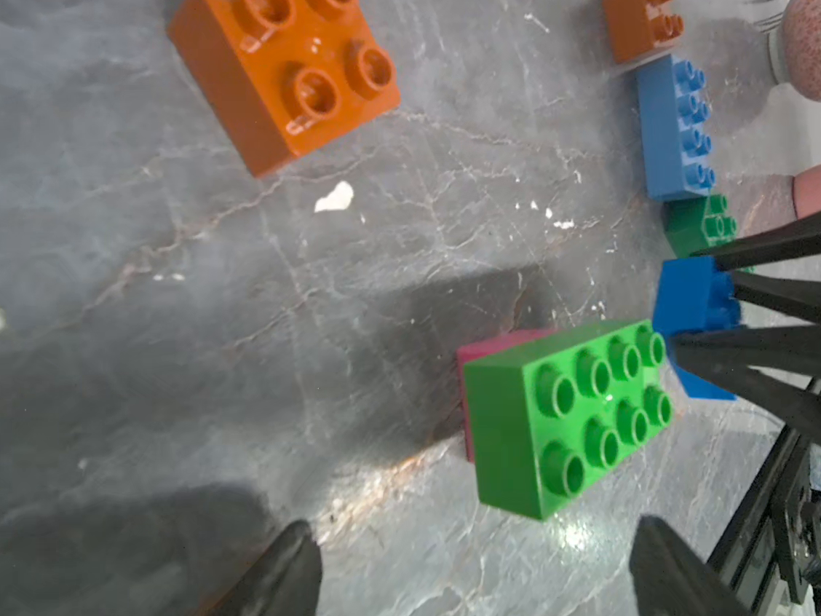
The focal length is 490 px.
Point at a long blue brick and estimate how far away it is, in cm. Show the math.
Position in the image: (675, 108)
Edges: (669, 55), (681, 199)
Apparent size = sqrt((681 - 669)**2 + (199 - 55)**2) = 144 px
True size ~ 6.6 cm
Depth = focal length * true size / apparent size = 490 * 6.6 / 144 = 22.5 cm
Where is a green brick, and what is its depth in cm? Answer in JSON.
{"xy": [704, 226], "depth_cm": 24.6}
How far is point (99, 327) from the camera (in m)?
0.08
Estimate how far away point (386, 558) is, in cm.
11.8
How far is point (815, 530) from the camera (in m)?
0.35
